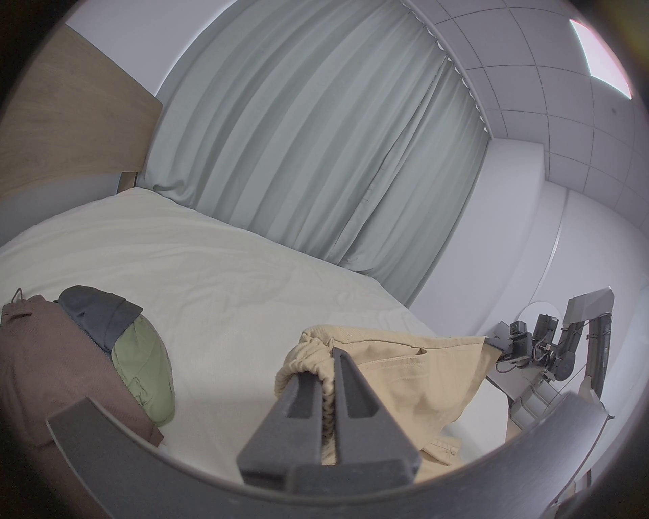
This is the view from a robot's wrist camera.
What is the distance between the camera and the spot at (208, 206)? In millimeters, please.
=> The spot at (208, 206) appears at a camera distance of 900 mm.
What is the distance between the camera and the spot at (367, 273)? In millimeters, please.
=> The spot at (367, 273) appears at a camera distance of 1607 mm.
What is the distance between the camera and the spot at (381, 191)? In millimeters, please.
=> The spot at (381, 191) appears at a camera distance of 1254 mm.
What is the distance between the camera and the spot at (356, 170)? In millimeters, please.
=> The spot at (356, 170) appears at a camera distance of 1153 mm.
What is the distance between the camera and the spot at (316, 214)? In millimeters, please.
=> The spot at (316, 214) appears at a camera distance of 1205 mm.
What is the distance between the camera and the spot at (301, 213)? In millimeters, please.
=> The spot at (301, 213) appears at a camera distance of 1157 mm.
